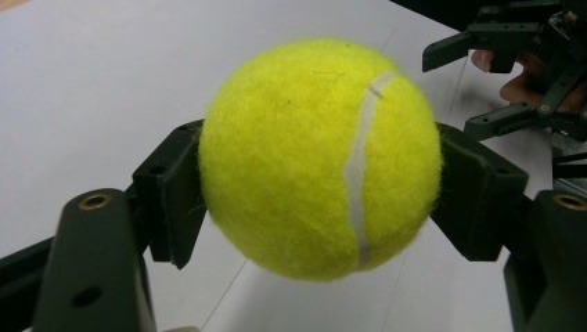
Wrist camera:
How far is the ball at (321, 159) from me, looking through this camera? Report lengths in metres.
0.053 metres

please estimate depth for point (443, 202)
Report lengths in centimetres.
9.1 centimetres

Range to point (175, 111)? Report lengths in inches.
9.4 inches

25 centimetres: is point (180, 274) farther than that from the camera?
nope

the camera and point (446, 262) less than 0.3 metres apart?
yep

